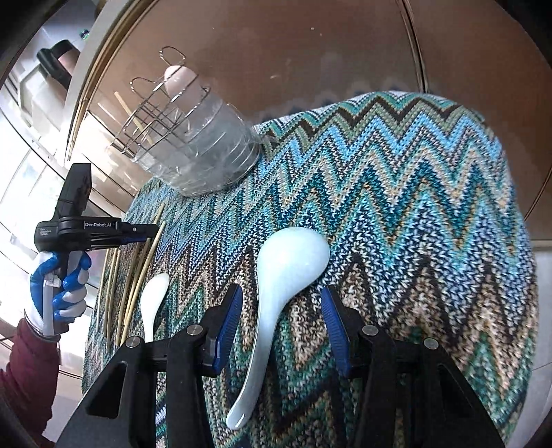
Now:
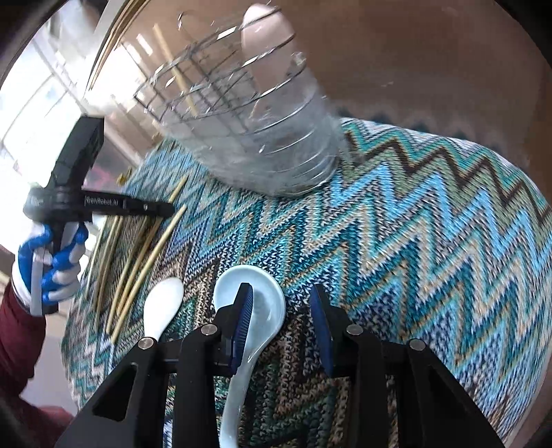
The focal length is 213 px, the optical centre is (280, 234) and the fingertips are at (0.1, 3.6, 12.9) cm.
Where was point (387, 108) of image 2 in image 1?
[298, 102]
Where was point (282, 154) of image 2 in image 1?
[212, 152]
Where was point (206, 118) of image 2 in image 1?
[159, 142]
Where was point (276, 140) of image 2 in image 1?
[204, 143]
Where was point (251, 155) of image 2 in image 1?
[193, 160]
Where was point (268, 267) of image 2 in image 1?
[222, 234]
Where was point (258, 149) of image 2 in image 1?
[195, 153]
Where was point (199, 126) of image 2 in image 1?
[158, 152]
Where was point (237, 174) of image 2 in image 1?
[193, 182]
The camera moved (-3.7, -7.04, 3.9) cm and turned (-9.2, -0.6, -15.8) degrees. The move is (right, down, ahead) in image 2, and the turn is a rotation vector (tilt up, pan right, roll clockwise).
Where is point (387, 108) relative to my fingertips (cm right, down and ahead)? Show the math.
Match in image 1: (298, 102)
Lens distortion: significant, but it mostly cancels in the depth
Corrected for the turn = (298, 102) rotated by (9.2, 0.6, 15.8) degrees = (347, 61)
Disparity in y = 61 - 108 = -47 px
Pixels from centre = 61 - 234 = -173 px
Depth = (focal length · move down - pixels from centre · move ahead) / disparity = (213 · (-7.04) - (-173) · 3.9) / (-47) = (-1499.52 - (-674.7)) / (-47) = -824.82 / (-47) = 17.5 cm
Right of the camera ≈ 11.2 cm
Down from the camera ≈ -13.3 cm
From the fingertips = (right, down, depth) - fingertips = (11.2, -13.3, 17.5) - (0.1, 3.6, 12.9) = (11.1, -16.9, 4.6) cm
Would closing now pinch that exact spot? no
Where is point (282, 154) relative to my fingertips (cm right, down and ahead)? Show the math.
Match in image 1: (212, 152)
Lens distortion: too large to triangulate
Depth ≈ 13.0 cm
Right of the camera ≈ 0.1 cm
Down from the camera ≈ -5.2 cm
From the fingertips = (right, down, depth) - fingertips = (0.1, -5.2, 13.0) - (0.1, 3.6, 12.9) = (0.0, -8.8, 0.1) cm
Would closing now pinch that exact spot? no
